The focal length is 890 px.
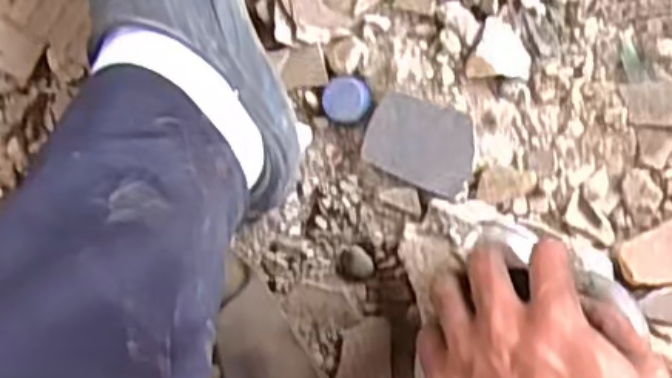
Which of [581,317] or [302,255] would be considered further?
[302,255]

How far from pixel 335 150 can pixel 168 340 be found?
0.749ft

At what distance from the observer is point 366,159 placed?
61.2 cm

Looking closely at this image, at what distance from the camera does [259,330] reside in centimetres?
59.7

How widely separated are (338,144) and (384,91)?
4.9cm

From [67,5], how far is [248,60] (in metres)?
0.160

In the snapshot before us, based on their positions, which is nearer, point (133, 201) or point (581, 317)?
point (581, 317)

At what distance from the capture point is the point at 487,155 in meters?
0.594

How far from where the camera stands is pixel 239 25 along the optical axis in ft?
1.960

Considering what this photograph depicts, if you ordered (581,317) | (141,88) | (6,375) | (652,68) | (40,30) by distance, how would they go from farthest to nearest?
(40,30) > (652,68) > (141,88) > (581,317) > (6,375)

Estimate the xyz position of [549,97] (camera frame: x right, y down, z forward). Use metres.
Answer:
(0.145, -0.062, 0.597)

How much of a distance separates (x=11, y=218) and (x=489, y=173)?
0.982 ft

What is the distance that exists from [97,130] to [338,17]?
205mm

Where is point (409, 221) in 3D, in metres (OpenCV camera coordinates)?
(0.049, 0.022, 0.597)

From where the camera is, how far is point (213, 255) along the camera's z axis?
1.704 ft

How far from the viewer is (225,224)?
545 mm

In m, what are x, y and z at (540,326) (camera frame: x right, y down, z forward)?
(0.095, 0.064, 0.407)

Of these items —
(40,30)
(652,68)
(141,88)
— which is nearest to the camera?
(141,88)

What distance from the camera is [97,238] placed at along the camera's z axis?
0.437m

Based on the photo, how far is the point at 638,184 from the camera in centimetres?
57.5

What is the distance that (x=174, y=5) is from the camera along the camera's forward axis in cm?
55.0

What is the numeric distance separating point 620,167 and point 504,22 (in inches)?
4.92

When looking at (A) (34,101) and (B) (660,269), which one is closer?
(B) (660,269)
